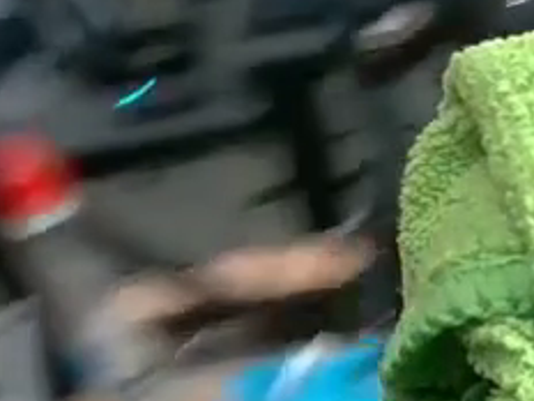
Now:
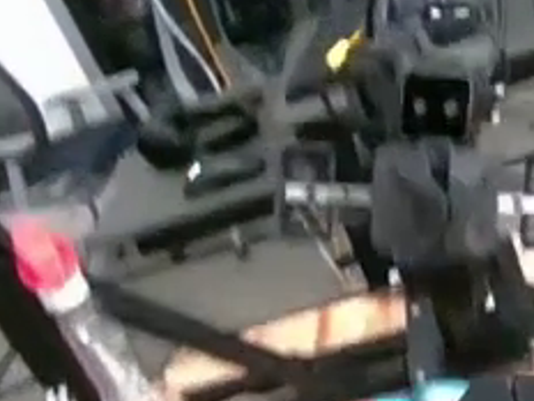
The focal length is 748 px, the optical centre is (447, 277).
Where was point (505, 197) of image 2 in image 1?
hidden
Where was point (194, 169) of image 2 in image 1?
[130, 96]
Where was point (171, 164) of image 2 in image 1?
[98, 84]
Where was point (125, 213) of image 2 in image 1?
[48, 130]
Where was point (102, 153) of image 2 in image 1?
out of view
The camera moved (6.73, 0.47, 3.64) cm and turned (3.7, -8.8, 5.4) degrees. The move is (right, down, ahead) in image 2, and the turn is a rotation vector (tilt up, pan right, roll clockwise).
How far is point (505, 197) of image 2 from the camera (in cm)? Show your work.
In image 1: hidden, so can't triangulate
Estimated depth ≈ 45.4 cm
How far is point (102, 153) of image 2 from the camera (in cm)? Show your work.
In image 1: out of view, so can't triangulate
Estimated depth ≈ 307.3 cm
